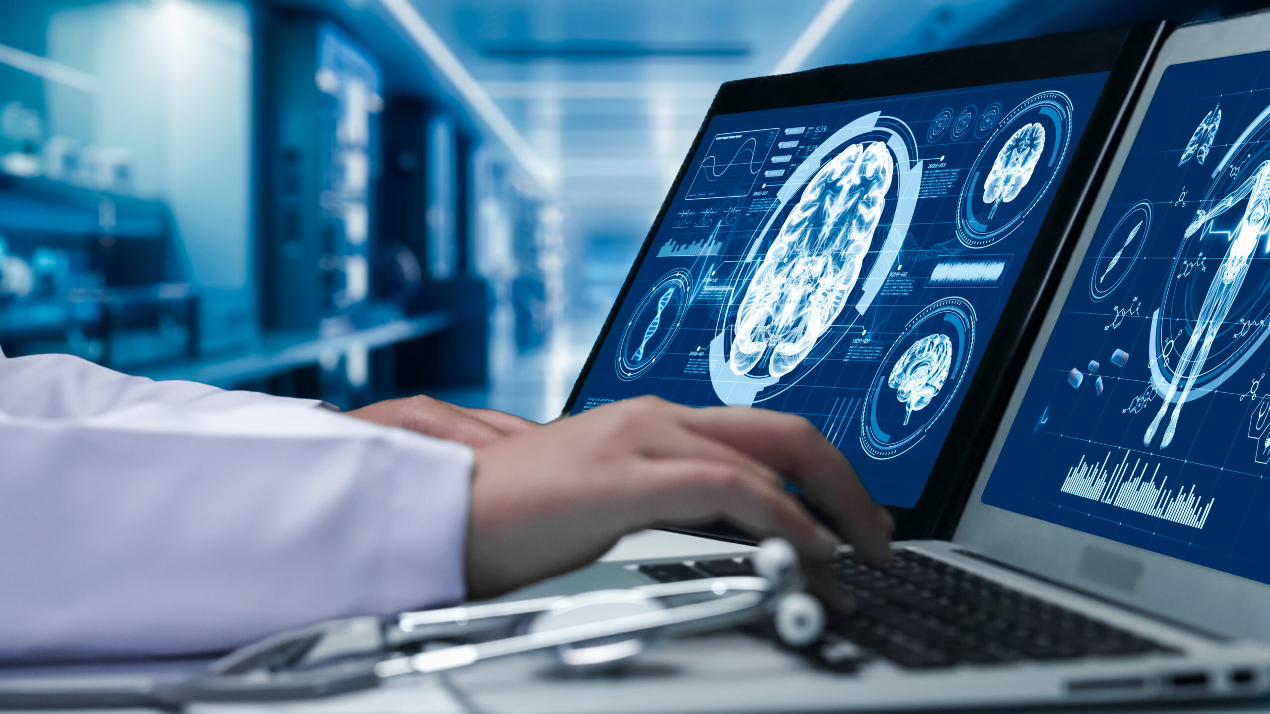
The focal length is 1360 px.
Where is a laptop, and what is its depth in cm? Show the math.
Location: (875, 251)
Endpoints: (570, 413), (1160, 32)
Apparent size = sqrt((1160 - 570)^2 + (413 - 32)^2) = 702 px
Physical size: about 40.0 cm
Depth = focal length * physical size / apparent size = 1360 * 40.0 / 702 = 77.5 cm
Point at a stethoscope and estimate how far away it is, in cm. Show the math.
Location: (511, 630)
Endpoints: (155, 691), (815, 600)
Apparent size = sqrt((815 - 155)^2 + (691 - 600)^2) = 666 px
Physical size: about 24.1 cm
Depth = focal length * physical size / apparent size = 1360 * 24.1 / 666 = 49.2 cm
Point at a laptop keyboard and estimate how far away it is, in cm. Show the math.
Location: (941, 615)
Endpoints: (640, 569), (1170, 649)
Apparent size = sqrt((1170 - 640)^2 + (649 - 569)^2) = 536 px
Physical size: about 20.9 cm
Depth = focal length * physical size / apparent size = 1360 * 20.9 / 536 = 53.0 cm
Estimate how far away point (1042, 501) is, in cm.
65.0
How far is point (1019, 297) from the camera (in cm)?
69.2
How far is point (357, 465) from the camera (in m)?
0.529
